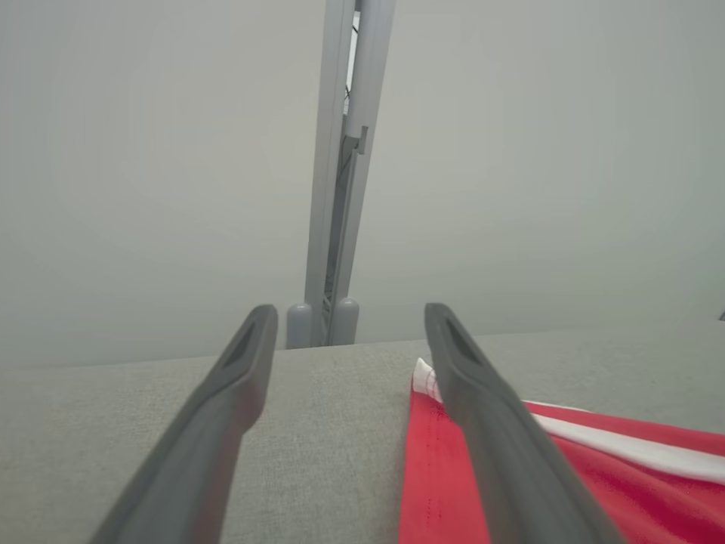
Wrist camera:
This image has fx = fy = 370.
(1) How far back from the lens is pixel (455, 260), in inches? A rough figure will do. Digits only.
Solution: 24
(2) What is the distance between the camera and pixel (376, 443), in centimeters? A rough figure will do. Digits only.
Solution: 22
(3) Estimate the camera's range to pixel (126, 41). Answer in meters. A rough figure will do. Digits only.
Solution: 0.36
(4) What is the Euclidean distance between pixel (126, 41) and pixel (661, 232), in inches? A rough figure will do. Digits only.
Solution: 35
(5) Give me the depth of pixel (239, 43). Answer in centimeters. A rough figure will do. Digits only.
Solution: 39
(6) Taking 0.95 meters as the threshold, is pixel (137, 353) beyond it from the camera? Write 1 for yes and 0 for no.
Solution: 0
